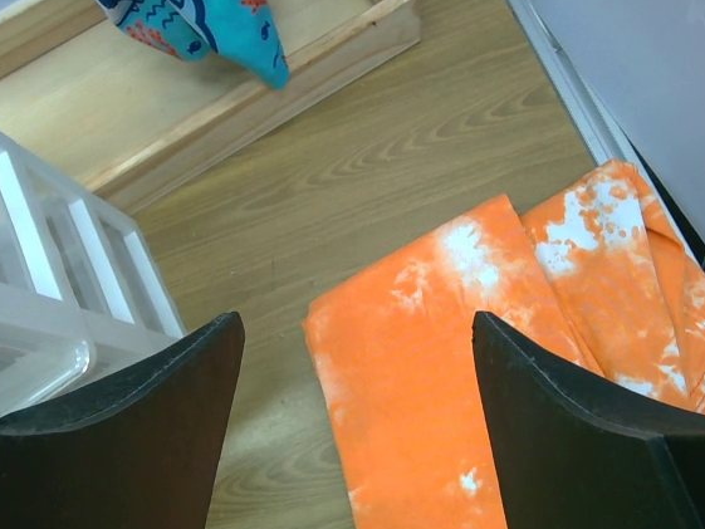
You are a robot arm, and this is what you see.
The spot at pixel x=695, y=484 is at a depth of 4.9 centimetres.
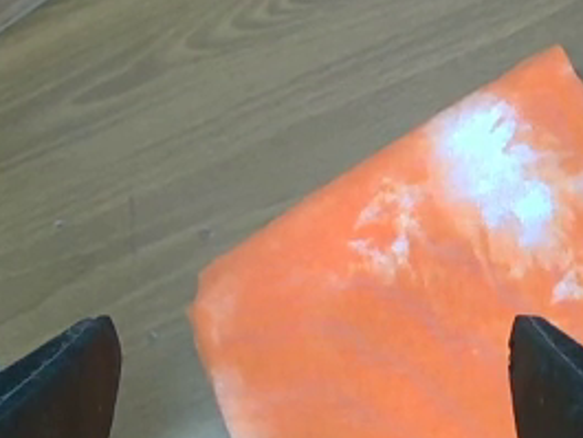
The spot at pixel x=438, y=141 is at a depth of 32.1 centimetres.
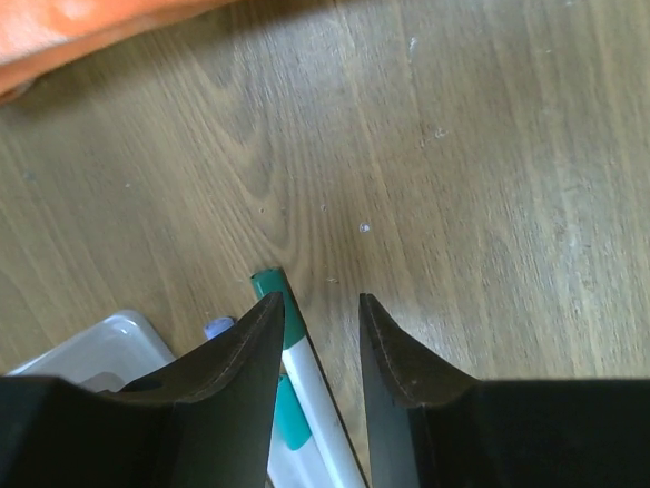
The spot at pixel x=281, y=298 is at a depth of 14.0 centimetres.
